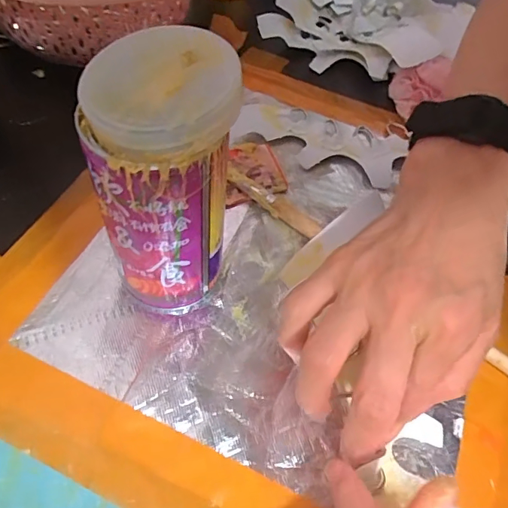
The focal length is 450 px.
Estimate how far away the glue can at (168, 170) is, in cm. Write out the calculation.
Opposite edges: (183, 24), (146, 306)
Actual size ≈ 15.0 cm
Size in pixels = √((183 − 146)² + (306 − 24)²) = 284 px
Depth = focal length × actual size / size in pixels = 450 × 15.0 / 284 = 23.8 cm
